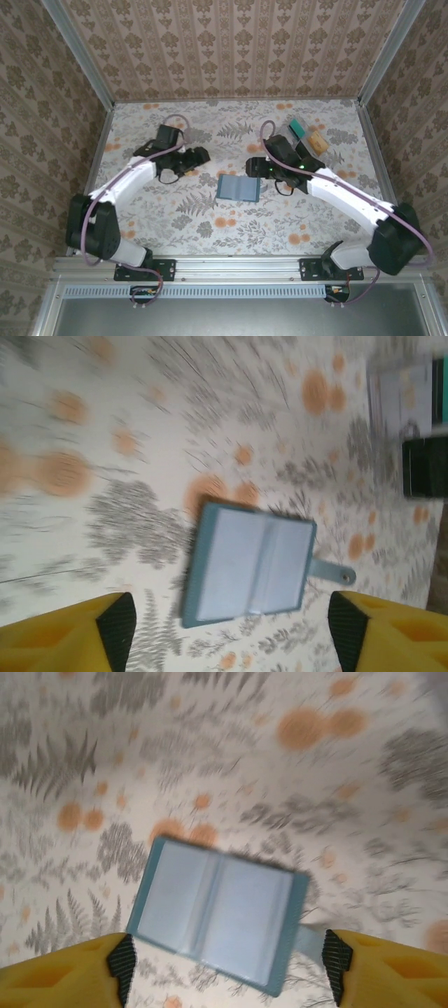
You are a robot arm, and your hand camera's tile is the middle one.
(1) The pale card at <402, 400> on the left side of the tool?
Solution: no
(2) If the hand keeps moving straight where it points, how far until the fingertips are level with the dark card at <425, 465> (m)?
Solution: I'd say 0.282 m.
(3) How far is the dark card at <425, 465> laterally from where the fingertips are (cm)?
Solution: Probably 26.5 cm right.
